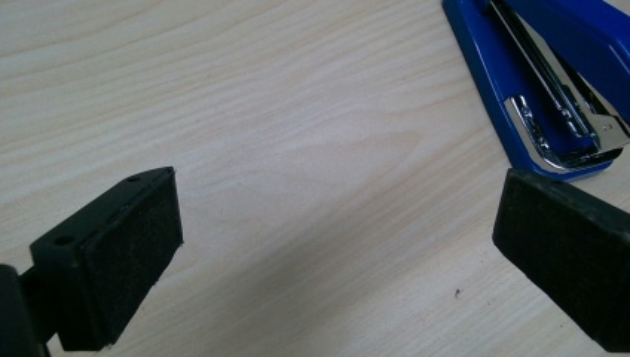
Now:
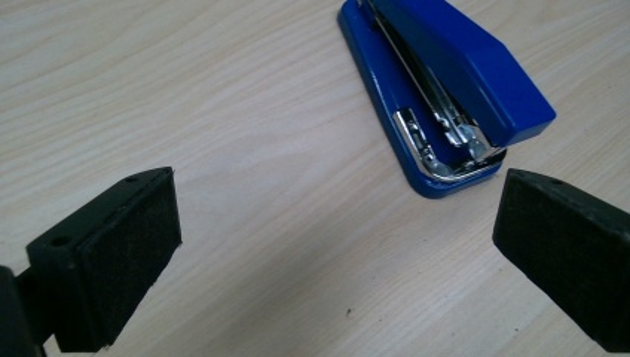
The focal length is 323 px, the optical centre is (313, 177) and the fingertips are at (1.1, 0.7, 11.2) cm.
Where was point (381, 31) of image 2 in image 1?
[494, 16]
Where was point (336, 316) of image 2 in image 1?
[445, 295]
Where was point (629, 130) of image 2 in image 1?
out of view
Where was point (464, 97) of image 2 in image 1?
[605, 83]
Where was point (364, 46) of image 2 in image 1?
[473, 31]
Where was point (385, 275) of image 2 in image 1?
[493, 260]
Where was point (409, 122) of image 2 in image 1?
[522, 109]
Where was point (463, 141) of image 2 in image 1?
[585, 132]
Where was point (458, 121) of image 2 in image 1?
[581, 110]
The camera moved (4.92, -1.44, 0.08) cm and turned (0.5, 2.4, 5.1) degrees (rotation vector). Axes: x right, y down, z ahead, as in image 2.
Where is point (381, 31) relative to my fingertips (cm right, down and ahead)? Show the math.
Match in image 1: (494, 16)
Lens distortion: small
Without the rotation = (494, 16) rotated by (-0.5, -2.4, -5.1) degrees = (462, 8)
Disparity in x = 462 - 381 = 81 px
Pixels from centre = 462 - 313 = 149 px
Depth = (focal length · move right - pixels from centre · move ahead) / disparity = (323 · 4.92 - 149 · 0.08) / 81 = (1589.16 - 11.92) / 81 = 1577.24 / 81 = 19.5 cm
Right of the camera = (x - centre x) · depth / focal length = (381 - 313) · 19.5 / 323 = 4.1 cm
Down from the camera = (y - centre y) · depth / focal length = (31 - 177) · 19.5 / 323 = -8.8 cm
From the fingertips = (right, down, depth) - fingertips = (4.1, -8.8, 19.5) - (1.1, 0.7, 11.2) = (3.0, -9.5, 8.3) cm
Is that point where the fingertips would close? no
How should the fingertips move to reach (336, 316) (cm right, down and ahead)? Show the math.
Match in image 1: (445, 295)
Lens distortion: small
Without the rotation = (445, 295) rotated by (-0.5, -2.4, -5.1) degrees = (440, 285)
Disparity in x = 440 - 336 = 104 px
Pixels from centre = 440 - 313 = 127 px
Depth = (focal length · move right - pixels from centre · move ahead) / disparity = (323 · 4.92 - 127 · 0.08) / 104 = (1589.16 - 10.16) / 104 = 1579 / 104 = 15.2 cm
Right of the camera = (x - centre x) · depth / focal length = (336 - 313) · 15.2 / 323 = 1.1 cm
Down from the camera = (y - centre y) · depth / focal length = (316 - 177) · 15.2 / 323 = 6.5 cm
From the fingertips = (right, down, depth) - fingertips = (1.1, 6.5, 15.2) - (1.1, 0.7, 11.2) = (0.0, 5.8, 4.0) cm
Is that point where the fingertips would close? no
